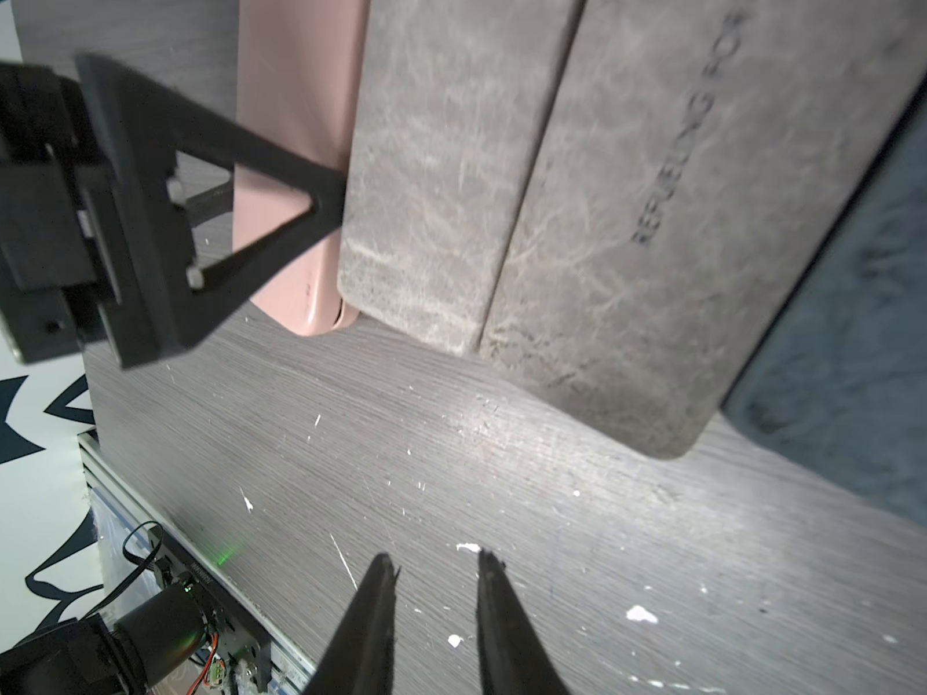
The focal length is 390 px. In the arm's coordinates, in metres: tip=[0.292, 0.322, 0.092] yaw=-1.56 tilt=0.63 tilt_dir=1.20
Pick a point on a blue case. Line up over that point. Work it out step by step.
Blue case: pixel (899, 360)
Spot straight below the gripper: (558, 443)
Gap right in the image: about 0.077 m
Gap up in the image: about 0.052 m
Image right, in the arm's axes = (cos(yaw), sin(yaw)) = (cos(-1.56), sin(-1.56)) = (0.011, -1.000)
Image up, in the arm's axes = (-sin(yaw), cos(yaw)) = (1.000, 0.011)
Move = gap right * image right + gap up * image up = 0.077 * (0.011, -1.000) + 0.052 * (1.000, 0.011) = (0.053, -0.076) m
New position = tip + move = (0.292, 0.322) + (0.053, -0.076) = (0.345, 0.246) m
Length of the move = sqrt(0.053^2 + (-0.076)^2) = 0.093 m
Already lined up (within 0.02 m)? 0.093 >= 0.02, so no
